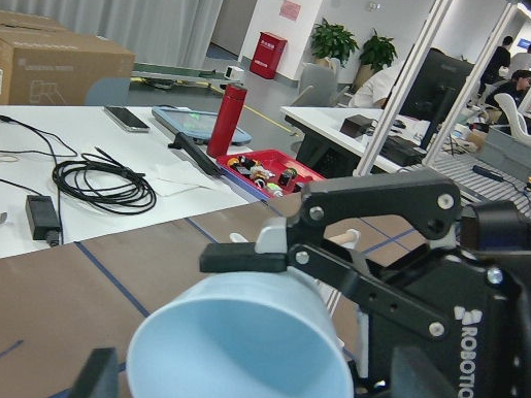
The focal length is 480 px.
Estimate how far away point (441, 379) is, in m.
0.12
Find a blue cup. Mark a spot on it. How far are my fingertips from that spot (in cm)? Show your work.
Where the fingertips would meet: at (260, 358), depth ≈ 16.0 cm
Blue cup: at (239, 356), depth ≈ 22.0 cm
Ahead = object depth − fingertip depth = 22.0 − 16.0 = 6.0 cm
Right of the fingertips ≈ -0.5 cm
Down from the fingertips ≈ 2.1 cm
Total distance = √(ahead² + right² + down²) = √(6.0² + (-0.5)² + 2.1²) = 6.4 cm
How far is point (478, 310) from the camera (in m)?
0.19
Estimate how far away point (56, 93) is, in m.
2.96
